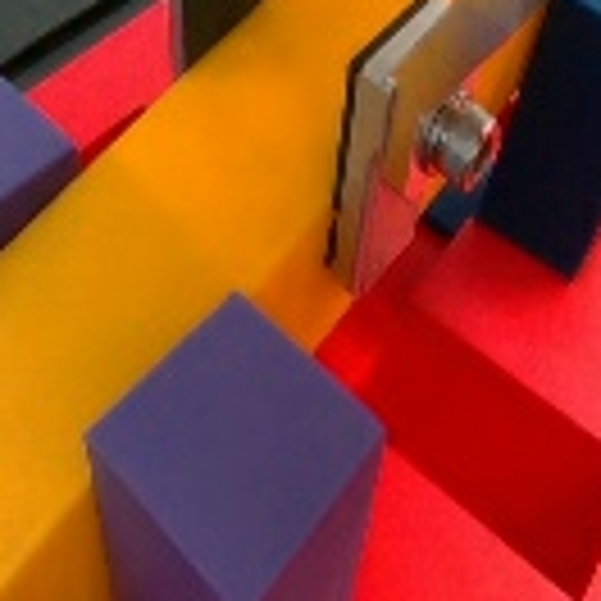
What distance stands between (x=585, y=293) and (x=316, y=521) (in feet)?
0.435

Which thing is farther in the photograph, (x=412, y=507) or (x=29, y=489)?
(x=412, y=507)

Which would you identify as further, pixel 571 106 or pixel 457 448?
pixel 457 448

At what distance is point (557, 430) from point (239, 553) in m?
0.114

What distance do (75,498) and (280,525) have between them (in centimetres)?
3.1

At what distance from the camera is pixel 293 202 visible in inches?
5.00

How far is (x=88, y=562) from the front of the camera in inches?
4.30

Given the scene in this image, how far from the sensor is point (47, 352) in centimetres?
11.0

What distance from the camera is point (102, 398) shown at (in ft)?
0.351

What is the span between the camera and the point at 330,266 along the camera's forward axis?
0.136m

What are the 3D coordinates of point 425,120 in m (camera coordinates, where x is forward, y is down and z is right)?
(0.115, -0.021, 0.020)

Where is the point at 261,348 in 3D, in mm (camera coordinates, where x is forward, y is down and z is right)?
(107, 5, -6)

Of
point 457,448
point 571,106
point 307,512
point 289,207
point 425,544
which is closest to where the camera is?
point 307,512

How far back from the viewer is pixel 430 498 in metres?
0.161

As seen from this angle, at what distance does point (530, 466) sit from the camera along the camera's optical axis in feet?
0.620

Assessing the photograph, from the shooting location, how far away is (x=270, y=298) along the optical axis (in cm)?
12.4

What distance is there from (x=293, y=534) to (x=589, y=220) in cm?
12.8

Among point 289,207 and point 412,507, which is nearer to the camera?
point 289,207

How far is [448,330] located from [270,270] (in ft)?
0.266

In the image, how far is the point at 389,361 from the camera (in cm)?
20.3

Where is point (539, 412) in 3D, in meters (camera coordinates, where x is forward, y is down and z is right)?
(0.181, 0.021, 0.059)

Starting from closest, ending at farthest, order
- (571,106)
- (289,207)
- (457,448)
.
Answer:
(289,207) < (571,106) < (457,448)
